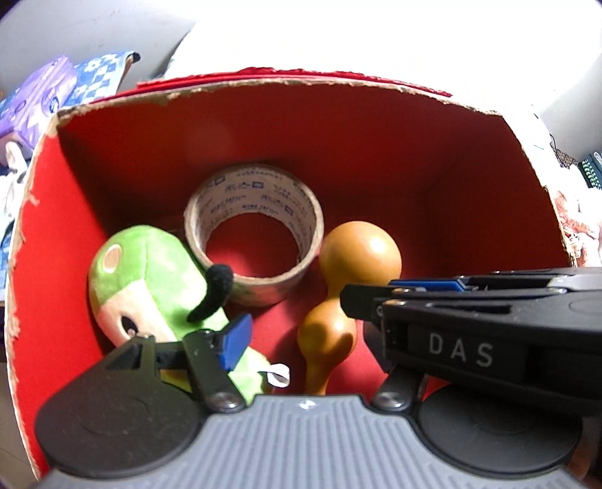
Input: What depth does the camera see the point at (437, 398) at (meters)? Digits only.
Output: 0.059
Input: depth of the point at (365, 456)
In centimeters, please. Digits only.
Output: 4.3
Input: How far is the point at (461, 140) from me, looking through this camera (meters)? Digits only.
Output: 0.190
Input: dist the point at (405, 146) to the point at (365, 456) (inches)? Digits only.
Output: 7.8
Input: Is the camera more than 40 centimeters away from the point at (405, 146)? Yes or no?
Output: No.
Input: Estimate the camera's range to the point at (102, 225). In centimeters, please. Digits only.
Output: 15.2
